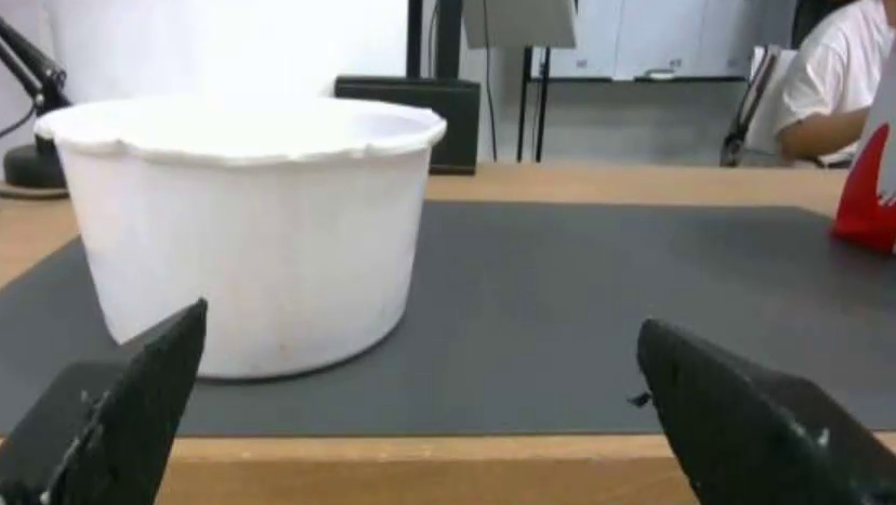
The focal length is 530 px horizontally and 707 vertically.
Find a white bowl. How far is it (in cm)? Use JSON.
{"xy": [273, 211], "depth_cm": 24.0}
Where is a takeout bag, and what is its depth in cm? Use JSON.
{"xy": [868, 209], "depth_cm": 49.3}
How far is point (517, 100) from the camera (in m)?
2.825
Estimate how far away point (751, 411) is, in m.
0.086
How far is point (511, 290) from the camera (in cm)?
39.4
